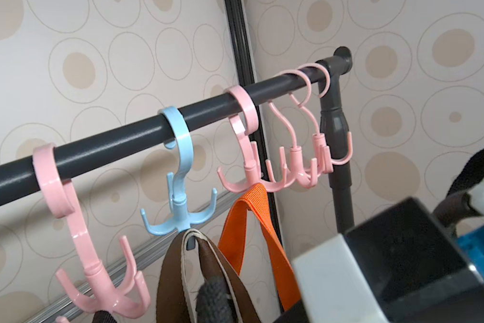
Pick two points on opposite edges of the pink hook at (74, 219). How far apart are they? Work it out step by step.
Real span ≈ 10.6 cm
Opposite edges: (41, 146), (116, 312)
Span in pixels = √((116 - 41)² + (312 - 146)²) = 182 px
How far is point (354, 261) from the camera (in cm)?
9.6
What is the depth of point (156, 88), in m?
0.672
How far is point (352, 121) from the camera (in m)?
0.704
